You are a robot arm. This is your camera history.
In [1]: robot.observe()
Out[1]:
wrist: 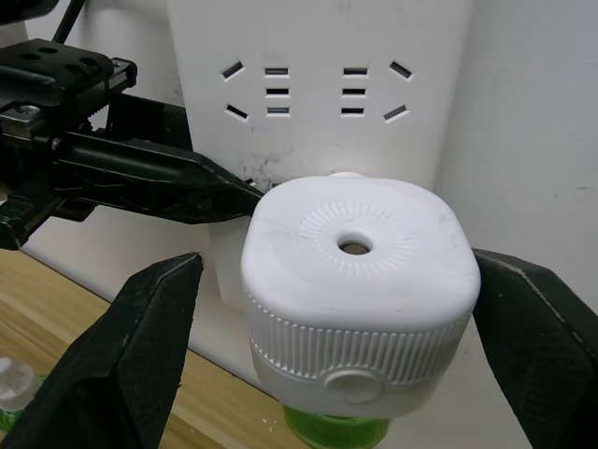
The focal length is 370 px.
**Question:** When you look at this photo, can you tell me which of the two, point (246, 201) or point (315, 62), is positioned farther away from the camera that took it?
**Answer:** point (246, 201)

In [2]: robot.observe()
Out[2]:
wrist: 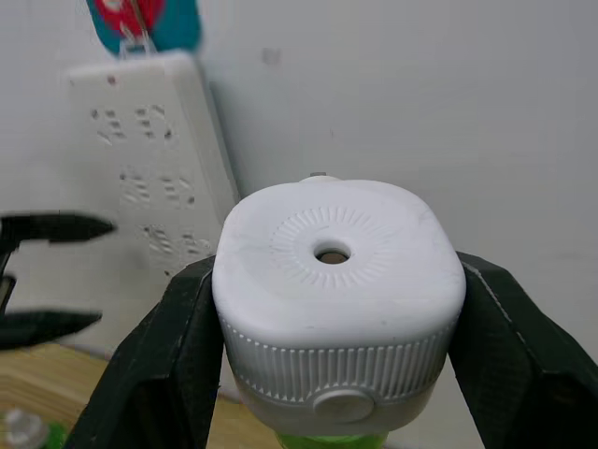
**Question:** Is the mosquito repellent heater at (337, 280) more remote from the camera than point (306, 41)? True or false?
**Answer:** false

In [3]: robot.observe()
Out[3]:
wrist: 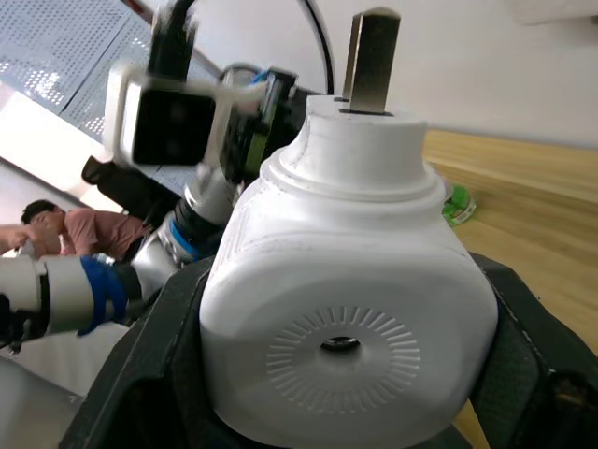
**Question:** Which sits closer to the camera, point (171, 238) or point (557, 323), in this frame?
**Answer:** point (557, 323)

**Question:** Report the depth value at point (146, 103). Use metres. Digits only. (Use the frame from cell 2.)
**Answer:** 0.205

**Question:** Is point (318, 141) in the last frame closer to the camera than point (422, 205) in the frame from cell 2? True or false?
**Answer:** true

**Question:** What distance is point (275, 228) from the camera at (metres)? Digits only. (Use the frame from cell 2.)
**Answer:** 0.090

